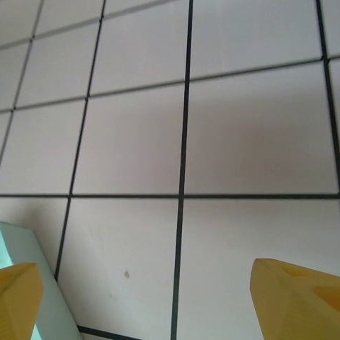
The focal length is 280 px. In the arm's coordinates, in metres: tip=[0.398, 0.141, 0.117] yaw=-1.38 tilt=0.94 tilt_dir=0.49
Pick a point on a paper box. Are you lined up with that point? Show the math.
Paper box: at (18, 244)
Spot straight below the gripper: (205, 284)
Error right in the picture ≈ -0.135 m
Error up in the picture ≈ 0.031 m
Picture right, in the arm's axes = (cos(yaw), sin(yaw)) = (cos(-1.38), sin(-1.38)) = (0.190, -0.982)
Picture up, in the arm's axes = (-sin(yaw), cos(yaw)) = (0.982, 0.190)
Move = error right × picture right + error up × picture up = -0.135 × (0.190, -0.982) + 0.031 × (0.982, 0.190) = (0.005, 0.138) m
New position = tip + move = (0.398, 0.141) + (0.005, 0.138) = (0.403, 0.279) m
Distance to move = √(0.005² + 0.138²) = 0.138 m
Lined up (within 0.02 m)? 0.138 ≥ 0.02, so no
